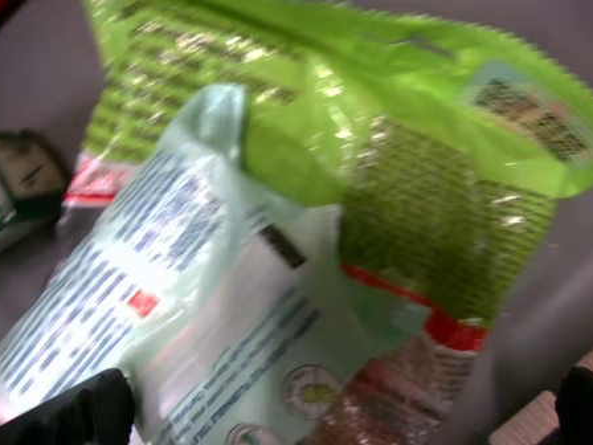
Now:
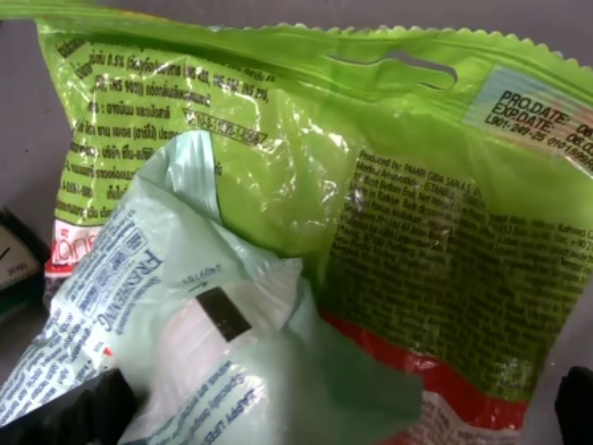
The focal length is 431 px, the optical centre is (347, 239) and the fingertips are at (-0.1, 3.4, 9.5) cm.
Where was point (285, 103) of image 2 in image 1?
[312, 69]
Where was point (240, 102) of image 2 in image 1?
[272, 63]
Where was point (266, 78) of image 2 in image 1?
[297, 46]
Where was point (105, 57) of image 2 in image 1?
[149, 6]
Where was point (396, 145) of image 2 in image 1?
[403, 113]
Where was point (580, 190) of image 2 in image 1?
[541, 164]
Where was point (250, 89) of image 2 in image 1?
[283, 53]
